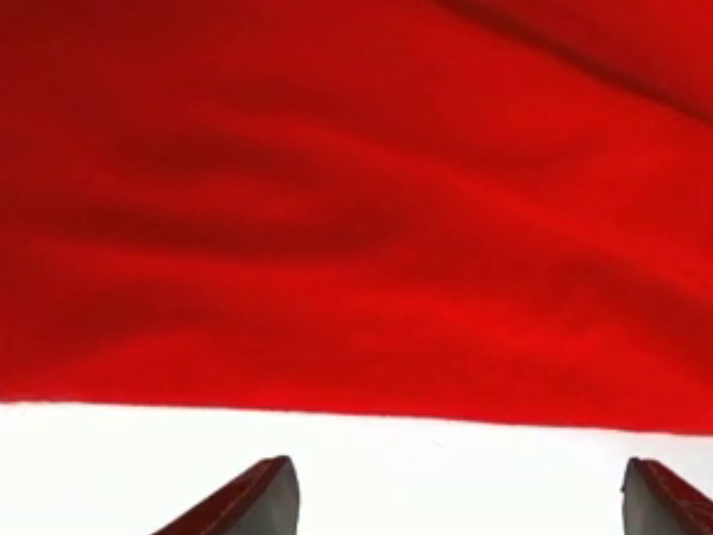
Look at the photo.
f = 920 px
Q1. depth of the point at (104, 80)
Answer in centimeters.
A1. About 16.3 centimeters.

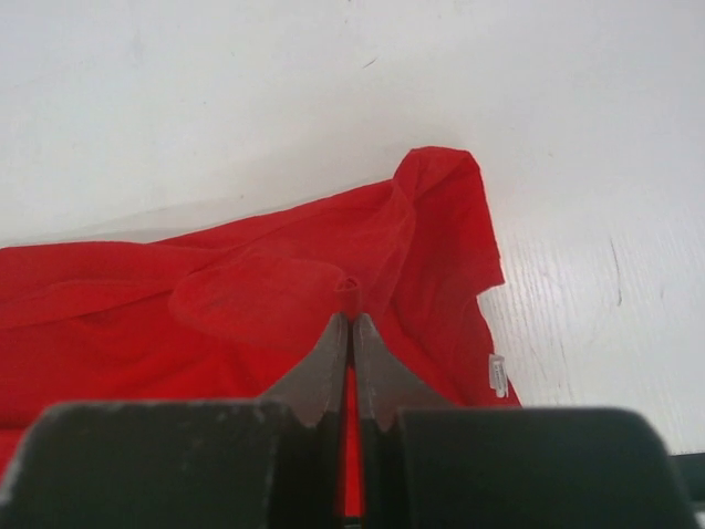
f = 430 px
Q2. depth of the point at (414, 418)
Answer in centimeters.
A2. About 3.1 centimeters.

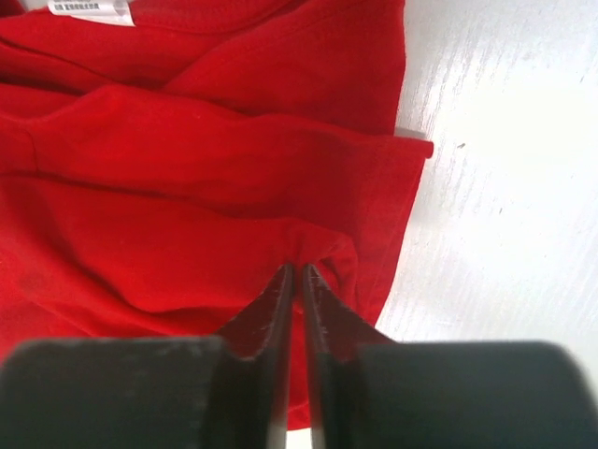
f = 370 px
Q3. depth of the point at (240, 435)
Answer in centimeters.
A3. About 5.0 centimeters.

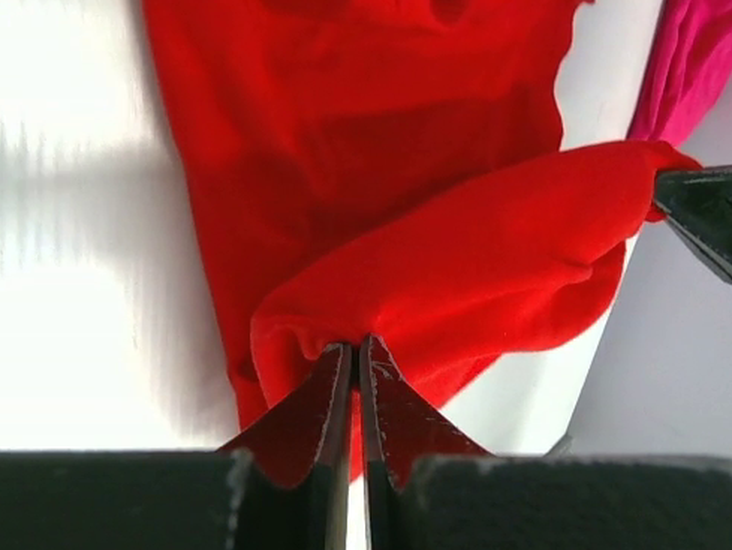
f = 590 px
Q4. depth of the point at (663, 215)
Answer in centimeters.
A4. About 28.8 centimeters.

